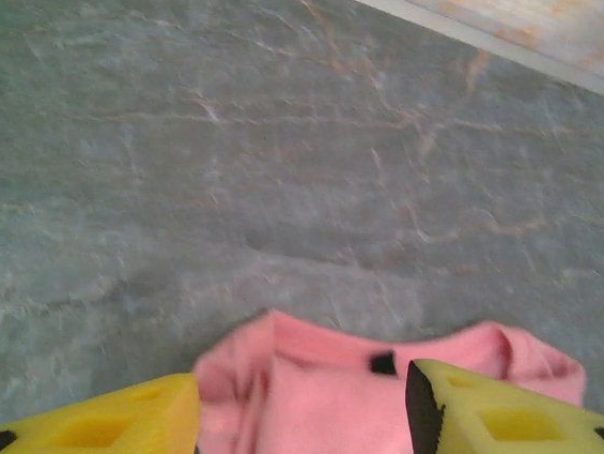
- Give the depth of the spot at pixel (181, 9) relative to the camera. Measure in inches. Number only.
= 9.0
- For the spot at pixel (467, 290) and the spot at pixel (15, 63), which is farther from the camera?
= spot at pixel (467, 290)
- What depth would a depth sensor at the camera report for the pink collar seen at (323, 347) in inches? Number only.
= 8.9
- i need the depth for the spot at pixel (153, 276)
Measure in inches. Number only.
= 8.0
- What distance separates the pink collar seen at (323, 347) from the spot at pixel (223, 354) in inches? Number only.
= 2.1
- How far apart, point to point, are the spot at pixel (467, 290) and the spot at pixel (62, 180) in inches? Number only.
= 9.3
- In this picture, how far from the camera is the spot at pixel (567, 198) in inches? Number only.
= 12.1
